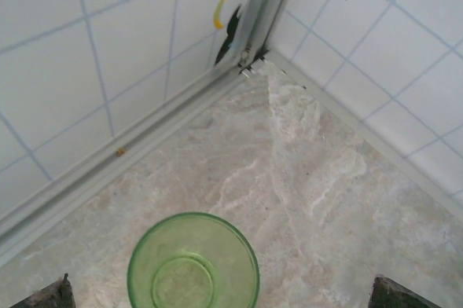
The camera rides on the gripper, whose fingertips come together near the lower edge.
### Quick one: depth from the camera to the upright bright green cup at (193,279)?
about 27.9 cm

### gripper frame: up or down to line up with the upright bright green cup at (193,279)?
down

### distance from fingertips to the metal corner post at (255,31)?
about 39.7 cm

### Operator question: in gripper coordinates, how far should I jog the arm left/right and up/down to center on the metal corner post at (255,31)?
4.6 cm to the right, 7.2 cm up

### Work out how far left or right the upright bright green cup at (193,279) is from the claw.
2.4 cm to the left

